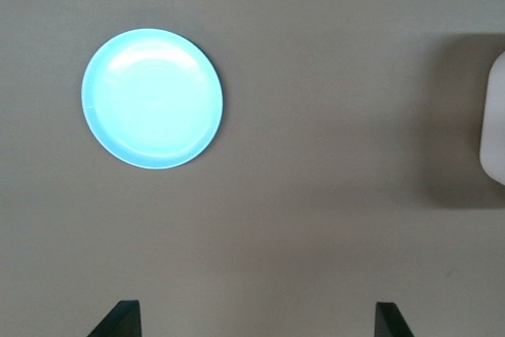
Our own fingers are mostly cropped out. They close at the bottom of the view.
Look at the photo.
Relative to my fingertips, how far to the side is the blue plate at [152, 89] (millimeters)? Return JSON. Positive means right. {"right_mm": -167}
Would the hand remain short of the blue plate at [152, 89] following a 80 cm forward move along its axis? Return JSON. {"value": false}
